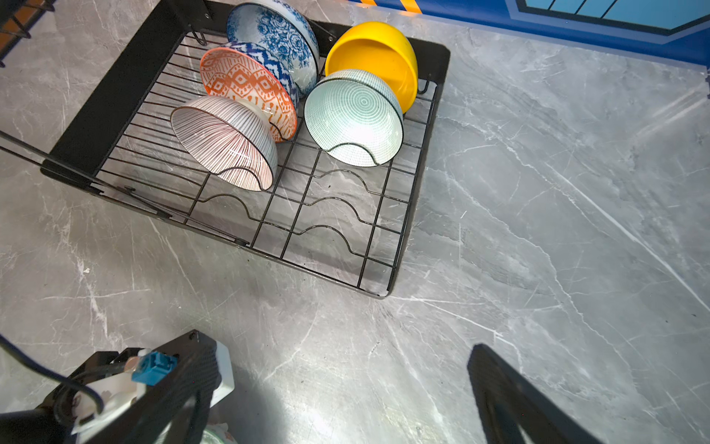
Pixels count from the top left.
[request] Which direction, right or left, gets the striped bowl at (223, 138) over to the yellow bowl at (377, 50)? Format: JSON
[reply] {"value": "right"}
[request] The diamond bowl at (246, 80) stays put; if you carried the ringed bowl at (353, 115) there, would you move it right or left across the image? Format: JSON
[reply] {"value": "left"}
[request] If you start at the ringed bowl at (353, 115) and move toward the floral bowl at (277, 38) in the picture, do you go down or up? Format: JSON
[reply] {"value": "up"}
